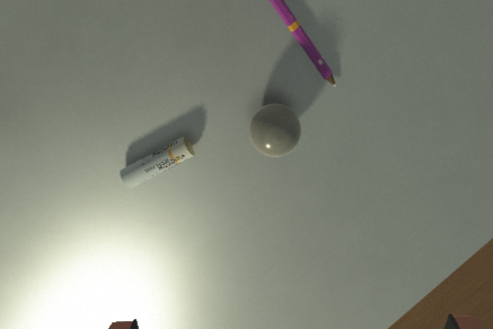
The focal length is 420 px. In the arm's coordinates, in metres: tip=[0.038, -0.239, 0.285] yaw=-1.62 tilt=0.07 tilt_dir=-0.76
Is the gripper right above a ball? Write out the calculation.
Ball: pixel (274, 130)
Going straight down, the gripper lands at: (255, 102)
Gap right in the picture ≈ 0.013 m
Gap up in the picture ≈ -0.010 m
Picture right, in the arm's axes = (cos(yaw), sin(yaw)) = (cos(-1.62), sin(-1.62)) = (-0.049, -0.999)
Picture up, in the arm's axes = (-sin(yaw), cos(yaw)) = (0.999, -0.049)
Move = gap right * picture right + gap up * picture up = 0.013 * (-0.049, -0.999) + (-0.010) * (0.999, -0.049) = (-0.011, -0.012) m
Goal = tip + move = (0.038, -0.239) + (-0.011, -0.012) = (0.027, -0.251) m
Distance to move = sqrt((-0.011)^2 + (-0.012)^2) = 0.016 m
Lined up (within 0.02 m)? 0.016 < 0.02, so yes
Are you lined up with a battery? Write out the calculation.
Battery: pixel (157, 162)
Going straight down, the gripper lands at: (255, 102)
Gap right in the picture ≈ -0.085 m
Gap up in the picture ≈ -0.043 m
Picture right, in the arm's axes = (cos(yaw), sin(yaw)) = (cos(-1.62), sin(-1.62)) = (-0.049, -0.999)
Picture up, in the arm's axes = (-sin(yaw), cos(yaw)) = (0.999, -0.049)
Move = gap right * picture right + gap up * picture up = -0.085 * (-0.049, -0.999) + (-0.043) * (0.999, -0.049) = (-0.039, 0.087) m
Goal = tip + move = (0.038, -0.239) + (-0.039, 0.087) = (-0.001, -0.152) m
Distance to move = sqrt((-0.039)^2 + 0.087^2) = 0.095 m
Lined up (within 0.02 m)? 0.095 >= 0.02, so no
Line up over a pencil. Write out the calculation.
Pencil: pixel (282, 9)
Going straight down, the gripper lands at: (255, 102)
Gap right in the picture ≈ 0.022 m
Gap up in the picture ≈ 0.070 m
Picture right, in the arm's axes = (cos(yaw), sin(yaw)) = (cos(-1.62), sin(-1.62)) = (-0.049, -0.999)
Picture up, in the arm's axes = (-sin(yaw), cos(yaw)) = (0.999, -0.049)
Move = gap right * picture right + gap up * picture up = 0.022 * (-0.049, -0.999) + 0.070 * (0.999, -0.049) = (0.069, -0.025) m
Goal = tip + move = (0.038, -0.239) + (0.069, -0.025) = (0.107, -0.264) m
Distance to move = sqrt(0.069^2 + (-0.025)^2) = 0.073 m
Already lined up (within 0.02 m)? 0.073 >= 0.02, so no
